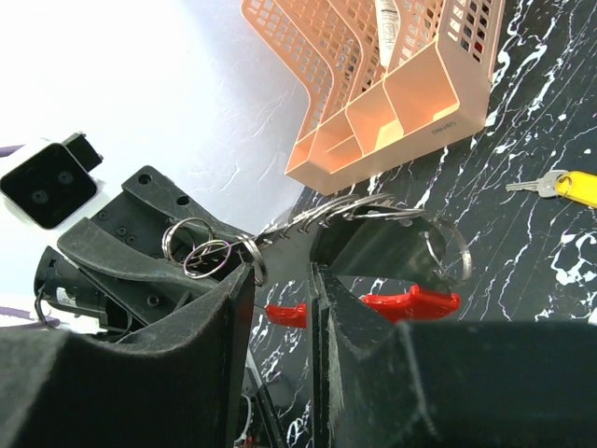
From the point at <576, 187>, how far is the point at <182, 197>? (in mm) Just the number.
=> 284
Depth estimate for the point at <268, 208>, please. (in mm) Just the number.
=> 799
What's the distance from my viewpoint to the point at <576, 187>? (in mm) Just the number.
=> 274
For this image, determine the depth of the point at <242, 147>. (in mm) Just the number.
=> 756
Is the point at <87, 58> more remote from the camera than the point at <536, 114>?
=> yes
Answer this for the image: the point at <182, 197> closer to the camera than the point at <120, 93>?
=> yes
